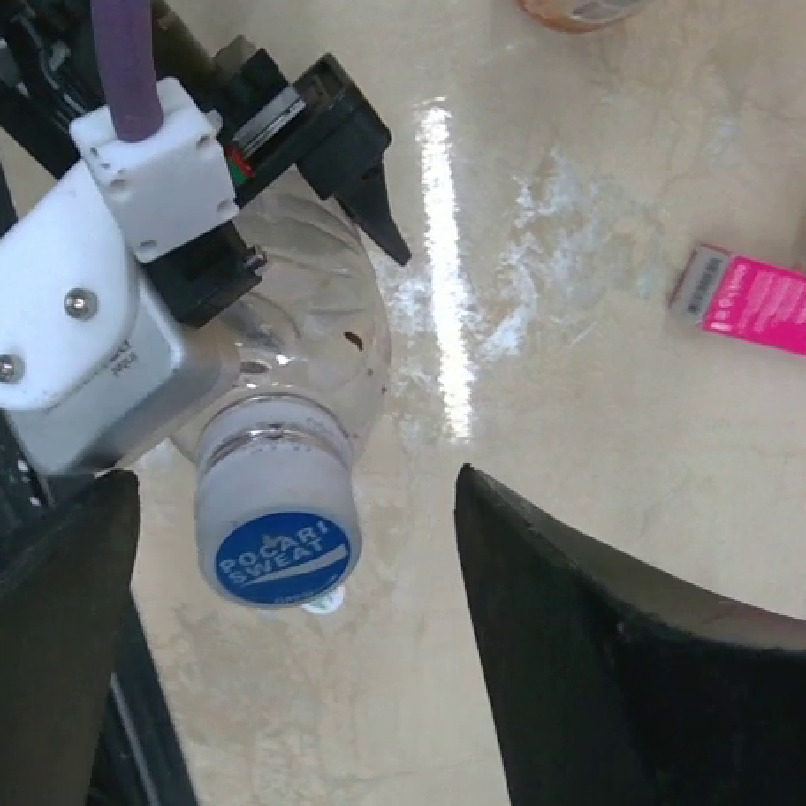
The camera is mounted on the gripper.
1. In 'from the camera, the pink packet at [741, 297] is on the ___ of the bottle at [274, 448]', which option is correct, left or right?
right
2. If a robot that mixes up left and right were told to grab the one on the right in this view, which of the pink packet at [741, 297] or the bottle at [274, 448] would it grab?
the bottle
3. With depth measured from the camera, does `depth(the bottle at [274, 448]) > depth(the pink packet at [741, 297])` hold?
no
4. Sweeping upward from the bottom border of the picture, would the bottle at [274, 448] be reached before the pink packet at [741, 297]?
yes
